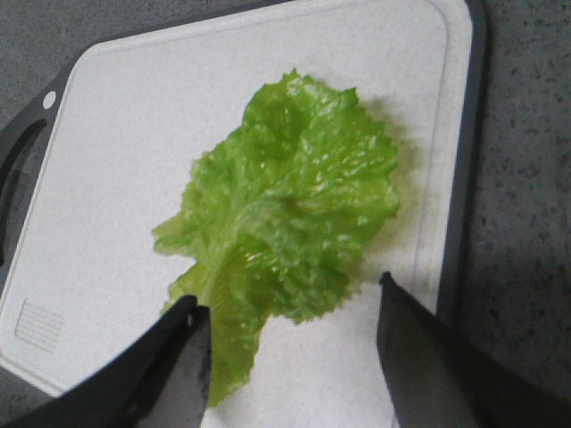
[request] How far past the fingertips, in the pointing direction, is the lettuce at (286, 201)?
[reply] About 2.9 in along the axis.
